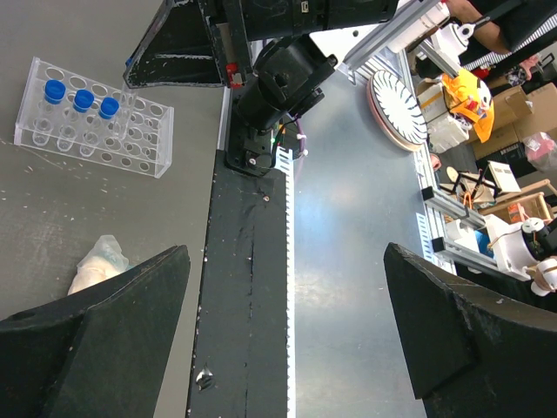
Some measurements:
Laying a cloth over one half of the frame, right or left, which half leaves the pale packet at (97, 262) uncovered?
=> Right
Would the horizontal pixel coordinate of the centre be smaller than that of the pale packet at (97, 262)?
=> No
